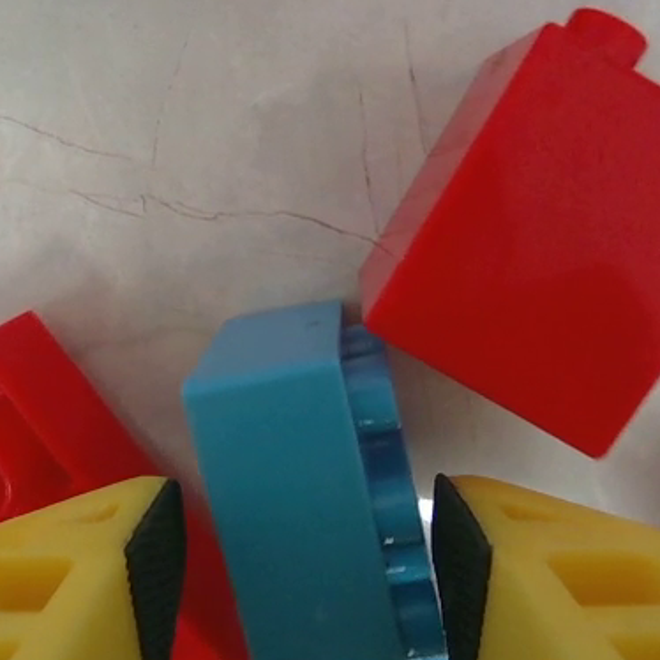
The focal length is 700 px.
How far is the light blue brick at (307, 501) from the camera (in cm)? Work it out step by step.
True span ≈ 2.4 cm
Edges: (214, 521), (412, 479)
Apparent span = √((412 − 214)² + (521 − 479)²) = 202 px
Distance from the camera = focal length × true span / apparent span = 700 × 2.4 / 202 = 8.3 cm
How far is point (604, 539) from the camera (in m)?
0.07
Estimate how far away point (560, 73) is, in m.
0.07
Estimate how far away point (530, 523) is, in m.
0.07
